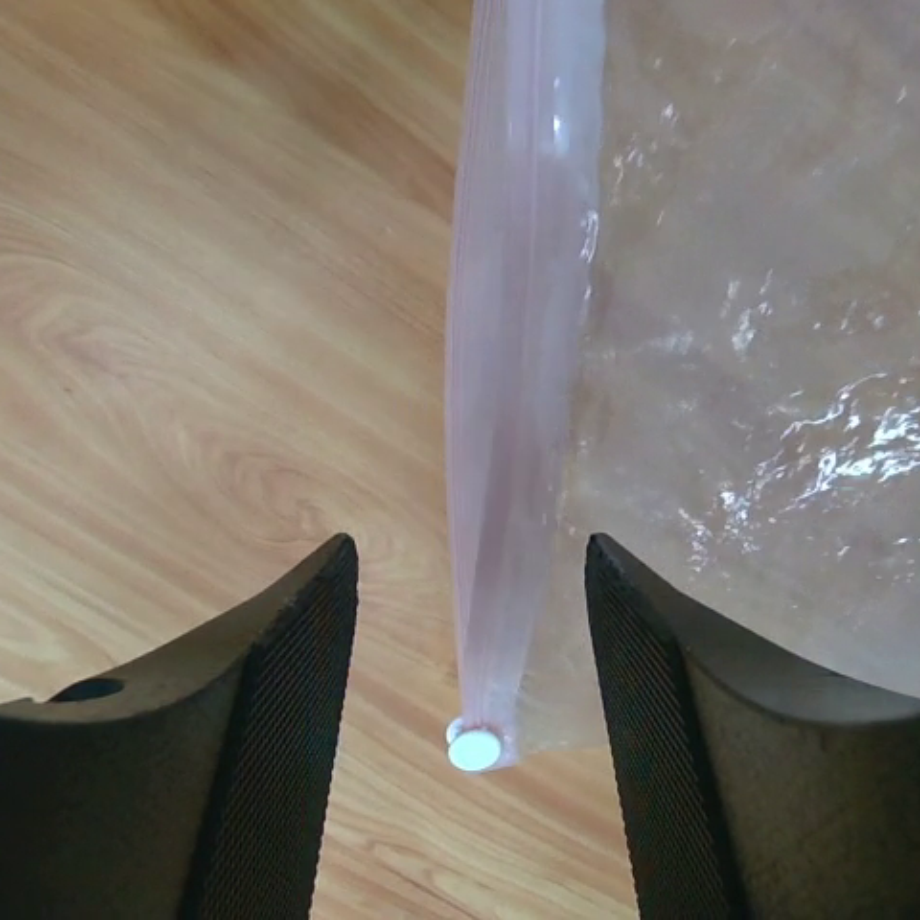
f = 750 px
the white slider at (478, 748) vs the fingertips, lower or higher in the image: Lower.
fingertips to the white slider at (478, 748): 0.11 meters.
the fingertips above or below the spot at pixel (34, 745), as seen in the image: Above.
